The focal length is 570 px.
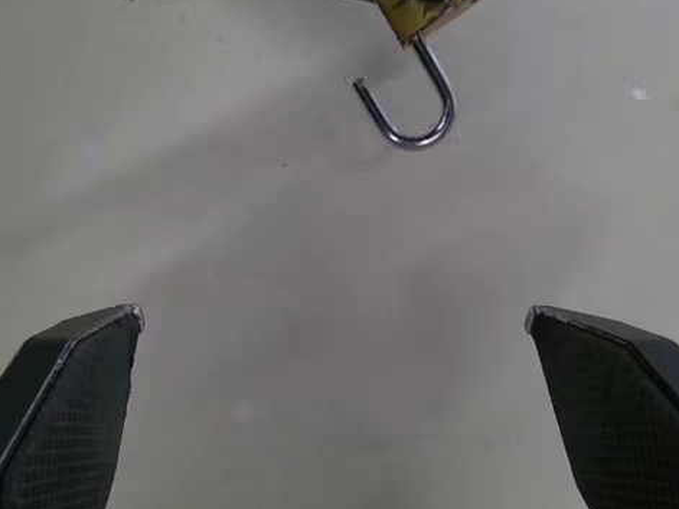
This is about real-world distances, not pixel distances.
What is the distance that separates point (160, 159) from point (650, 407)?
0.131 metres

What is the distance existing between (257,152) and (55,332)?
0.315 feet

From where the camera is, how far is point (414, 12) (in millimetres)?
138

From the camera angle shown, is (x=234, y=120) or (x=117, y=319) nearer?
(x=117, y=319)

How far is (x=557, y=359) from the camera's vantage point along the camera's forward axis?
9.7 centimetres

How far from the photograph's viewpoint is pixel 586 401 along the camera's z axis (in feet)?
0.283

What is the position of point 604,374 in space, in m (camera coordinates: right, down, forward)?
(0.037, 0.017, 0.081)

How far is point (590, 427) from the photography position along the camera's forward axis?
0.085m

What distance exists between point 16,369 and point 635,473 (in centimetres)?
7.8

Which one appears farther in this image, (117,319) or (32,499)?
(117,319)

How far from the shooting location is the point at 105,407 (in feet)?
0.258

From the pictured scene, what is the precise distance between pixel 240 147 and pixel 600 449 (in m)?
0.118

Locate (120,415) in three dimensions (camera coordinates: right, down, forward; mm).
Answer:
(-34, 25, 85)

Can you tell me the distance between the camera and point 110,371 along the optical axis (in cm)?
8.1

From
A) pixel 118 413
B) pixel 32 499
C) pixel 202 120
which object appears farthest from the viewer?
pixel 202 120

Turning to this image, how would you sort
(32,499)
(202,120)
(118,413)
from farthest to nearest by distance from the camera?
(202,120) → (118,413) → (32,499)

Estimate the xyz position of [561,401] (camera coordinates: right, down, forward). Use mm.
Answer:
(37, 25, 96)

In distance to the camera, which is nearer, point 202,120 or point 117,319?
point 117,319

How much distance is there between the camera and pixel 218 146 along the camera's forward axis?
161 millimetres

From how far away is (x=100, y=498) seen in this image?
73 millimetres

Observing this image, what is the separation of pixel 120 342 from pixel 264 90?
103 millimetres

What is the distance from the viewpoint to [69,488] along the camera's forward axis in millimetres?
65
